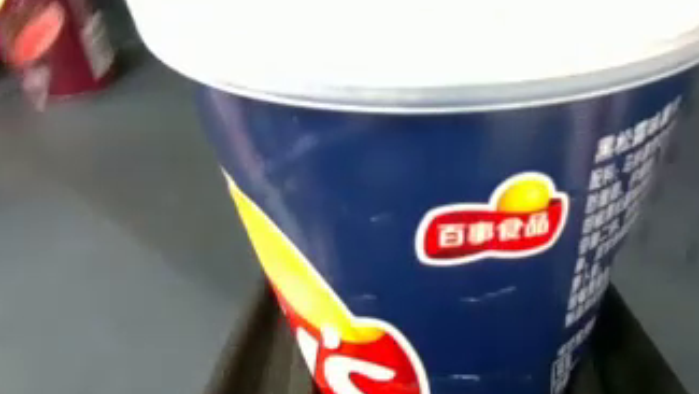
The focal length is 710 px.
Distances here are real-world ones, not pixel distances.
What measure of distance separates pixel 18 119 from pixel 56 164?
6.2 cm

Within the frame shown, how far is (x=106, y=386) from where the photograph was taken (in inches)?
12.13

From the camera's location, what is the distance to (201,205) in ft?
1.308

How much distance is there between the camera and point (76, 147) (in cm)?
44.5

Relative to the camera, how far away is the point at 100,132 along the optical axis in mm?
456

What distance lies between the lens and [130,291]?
1.152ft

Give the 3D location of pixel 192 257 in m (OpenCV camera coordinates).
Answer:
(-0.080, 0.032, 0.369)

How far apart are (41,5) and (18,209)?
12.6 cm

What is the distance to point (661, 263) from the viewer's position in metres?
0.351

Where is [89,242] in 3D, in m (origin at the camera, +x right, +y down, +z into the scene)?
(-0.137, 0.025, 0.380)

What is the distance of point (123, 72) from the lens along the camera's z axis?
508mm

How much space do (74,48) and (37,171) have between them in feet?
0.283

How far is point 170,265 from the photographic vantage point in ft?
1.193

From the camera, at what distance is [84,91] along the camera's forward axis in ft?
1.580

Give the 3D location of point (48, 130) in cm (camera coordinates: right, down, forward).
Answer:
(-19.0, -4.1, 46.0)

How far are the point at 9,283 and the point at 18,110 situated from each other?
0.161 metres
